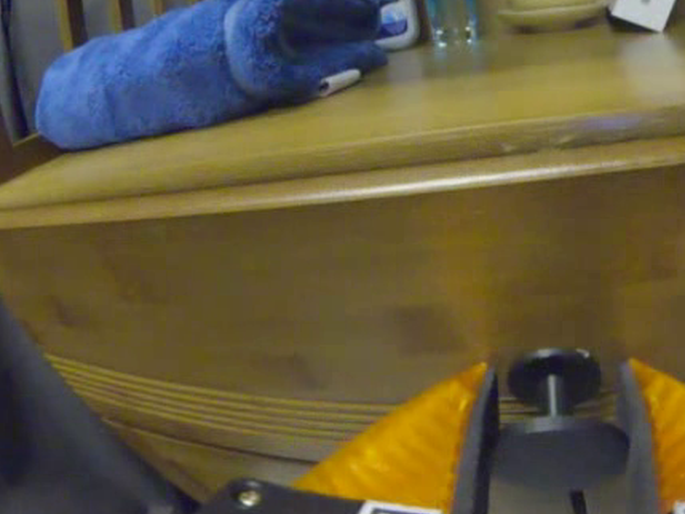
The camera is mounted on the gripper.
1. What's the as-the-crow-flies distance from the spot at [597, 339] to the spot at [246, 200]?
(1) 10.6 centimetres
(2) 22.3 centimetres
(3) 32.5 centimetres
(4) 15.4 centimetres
(1)
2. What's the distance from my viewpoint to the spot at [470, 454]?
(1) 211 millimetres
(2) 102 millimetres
(2)
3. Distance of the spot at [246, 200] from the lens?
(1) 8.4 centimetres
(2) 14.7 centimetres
(2)
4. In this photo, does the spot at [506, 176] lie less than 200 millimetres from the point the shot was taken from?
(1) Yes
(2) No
(1)
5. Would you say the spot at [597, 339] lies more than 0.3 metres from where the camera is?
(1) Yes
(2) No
(2)
